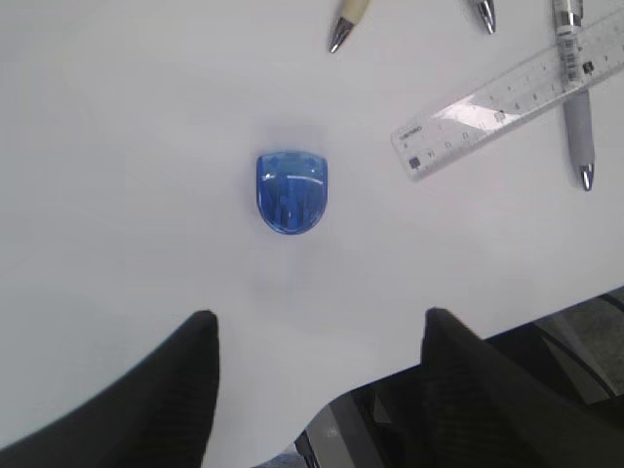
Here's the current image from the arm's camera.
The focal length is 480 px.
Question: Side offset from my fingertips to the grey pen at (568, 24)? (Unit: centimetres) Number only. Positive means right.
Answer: 12.8

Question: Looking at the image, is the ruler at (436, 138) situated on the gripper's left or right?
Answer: right

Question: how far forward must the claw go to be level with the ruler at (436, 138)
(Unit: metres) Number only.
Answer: 0.158

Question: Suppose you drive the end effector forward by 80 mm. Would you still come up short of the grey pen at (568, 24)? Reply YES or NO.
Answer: YES

